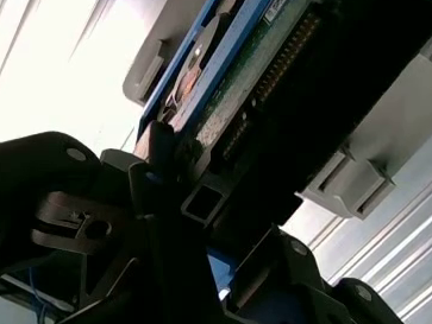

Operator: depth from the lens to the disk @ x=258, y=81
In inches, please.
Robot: 4.4
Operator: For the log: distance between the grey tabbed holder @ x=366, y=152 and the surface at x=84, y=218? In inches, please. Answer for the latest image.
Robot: 11.4
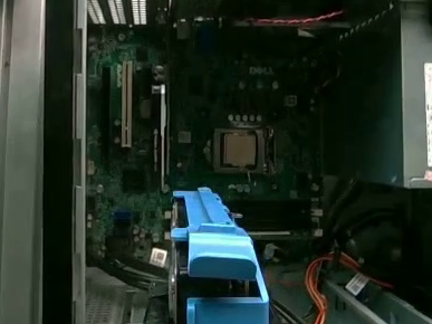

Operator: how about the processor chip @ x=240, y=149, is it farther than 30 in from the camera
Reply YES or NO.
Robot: NO
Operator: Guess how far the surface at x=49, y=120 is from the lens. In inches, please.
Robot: 11.1
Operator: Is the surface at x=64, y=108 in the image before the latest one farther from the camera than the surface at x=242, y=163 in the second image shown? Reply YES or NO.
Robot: NO
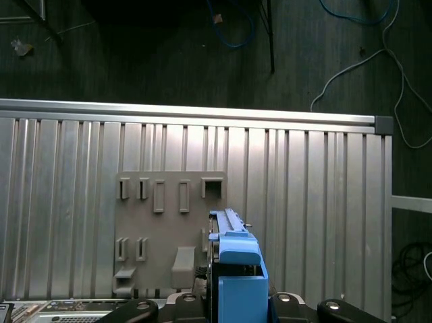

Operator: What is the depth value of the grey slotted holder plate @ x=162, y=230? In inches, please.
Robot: 19.5
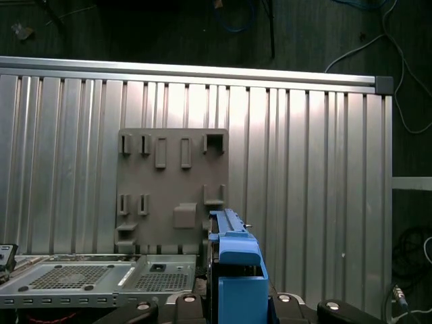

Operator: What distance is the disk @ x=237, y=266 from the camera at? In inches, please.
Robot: 4.5
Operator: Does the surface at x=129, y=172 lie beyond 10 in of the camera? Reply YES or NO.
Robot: YES
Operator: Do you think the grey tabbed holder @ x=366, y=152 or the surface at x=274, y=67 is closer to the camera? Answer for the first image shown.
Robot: surface at x=274, y=67
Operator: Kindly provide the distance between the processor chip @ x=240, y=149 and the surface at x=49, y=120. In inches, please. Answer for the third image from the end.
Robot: 8.6
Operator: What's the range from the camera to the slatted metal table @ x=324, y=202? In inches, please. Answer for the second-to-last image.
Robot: 20.6
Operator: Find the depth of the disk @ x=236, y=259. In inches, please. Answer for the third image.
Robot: 4.2
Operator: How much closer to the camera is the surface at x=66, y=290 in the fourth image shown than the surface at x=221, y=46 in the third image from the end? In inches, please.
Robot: 4.8
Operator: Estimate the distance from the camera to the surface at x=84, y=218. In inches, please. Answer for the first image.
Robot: 4.3
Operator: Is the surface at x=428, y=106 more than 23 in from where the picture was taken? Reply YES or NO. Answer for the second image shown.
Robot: NO
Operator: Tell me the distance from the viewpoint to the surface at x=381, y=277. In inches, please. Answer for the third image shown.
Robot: 20.6
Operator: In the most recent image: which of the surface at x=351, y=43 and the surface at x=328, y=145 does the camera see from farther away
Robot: surface at x=351, y=43
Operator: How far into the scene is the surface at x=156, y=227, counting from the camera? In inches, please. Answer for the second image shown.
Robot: 17.7
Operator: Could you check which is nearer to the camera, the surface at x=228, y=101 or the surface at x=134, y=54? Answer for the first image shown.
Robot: surface at x=228, y=101
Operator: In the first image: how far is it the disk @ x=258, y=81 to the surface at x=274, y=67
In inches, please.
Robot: 0.2
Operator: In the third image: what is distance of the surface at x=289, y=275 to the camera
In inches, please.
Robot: 20.2
